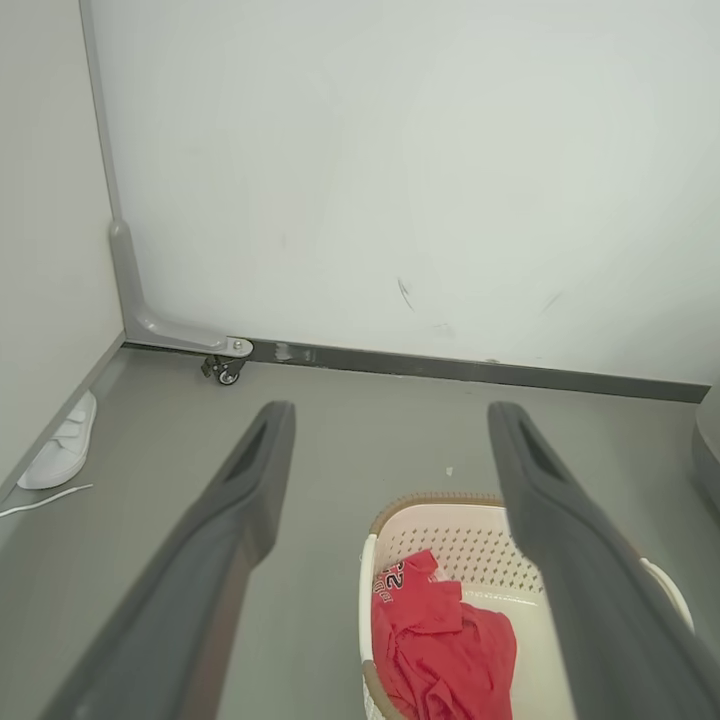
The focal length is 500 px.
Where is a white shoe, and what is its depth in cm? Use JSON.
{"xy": [62, 456], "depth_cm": 62.3}
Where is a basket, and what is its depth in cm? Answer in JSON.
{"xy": [453, 526], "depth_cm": 53.5}
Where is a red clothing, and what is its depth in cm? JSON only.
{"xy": [444, 643], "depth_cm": 49.6}
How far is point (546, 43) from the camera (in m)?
0.621
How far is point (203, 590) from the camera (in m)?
0.064
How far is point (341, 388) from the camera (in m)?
0.865
